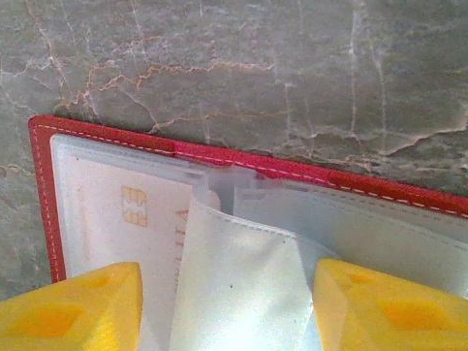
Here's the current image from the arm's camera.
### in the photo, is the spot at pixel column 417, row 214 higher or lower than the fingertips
Higher.

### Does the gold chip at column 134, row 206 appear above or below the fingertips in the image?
Above.

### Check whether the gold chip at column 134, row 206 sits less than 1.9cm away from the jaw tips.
No.

